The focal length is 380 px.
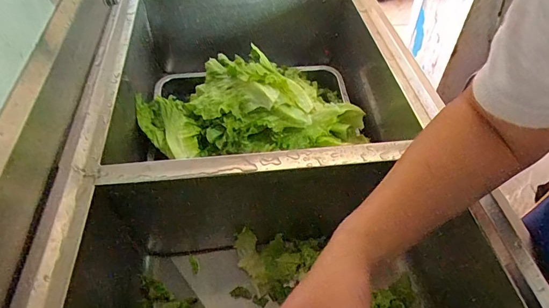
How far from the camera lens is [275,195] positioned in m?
0.559

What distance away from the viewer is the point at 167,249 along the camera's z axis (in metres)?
0.580

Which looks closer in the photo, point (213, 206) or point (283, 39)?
point (213, 206)

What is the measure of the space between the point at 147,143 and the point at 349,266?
0.445 metres

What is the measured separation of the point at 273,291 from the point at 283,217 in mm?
108

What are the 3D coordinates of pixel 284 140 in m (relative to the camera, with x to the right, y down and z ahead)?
(0.017, -0.022, 0.628)

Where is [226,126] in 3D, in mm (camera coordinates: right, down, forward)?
(-79, -46, 628)

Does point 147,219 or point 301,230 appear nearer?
point 147,219

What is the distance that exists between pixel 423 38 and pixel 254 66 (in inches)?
50.39

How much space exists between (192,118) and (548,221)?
1.668 feet

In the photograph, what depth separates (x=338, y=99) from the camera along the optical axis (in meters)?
0.790

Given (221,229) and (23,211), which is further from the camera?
(221,229)

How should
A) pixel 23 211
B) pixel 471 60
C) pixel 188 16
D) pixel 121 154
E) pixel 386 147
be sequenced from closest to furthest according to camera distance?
pixel 23 211 → pixel 386 147 → pixel 121 154 → pixel 188 16 → pixel 471 60

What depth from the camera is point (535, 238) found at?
37.5 cm

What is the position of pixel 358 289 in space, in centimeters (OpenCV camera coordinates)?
(6.1, 9.9, 27.5)

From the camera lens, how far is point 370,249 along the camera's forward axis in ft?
1.001

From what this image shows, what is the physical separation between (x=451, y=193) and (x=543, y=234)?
0.355ft

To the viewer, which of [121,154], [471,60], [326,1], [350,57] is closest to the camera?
[121,154]

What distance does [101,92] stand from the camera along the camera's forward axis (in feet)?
1.664

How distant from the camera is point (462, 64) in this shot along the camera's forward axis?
58.53 inches

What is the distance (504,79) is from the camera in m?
0.307

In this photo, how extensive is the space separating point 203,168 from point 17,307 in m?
0.212

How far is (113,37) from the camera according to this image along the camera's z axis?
1.963ft
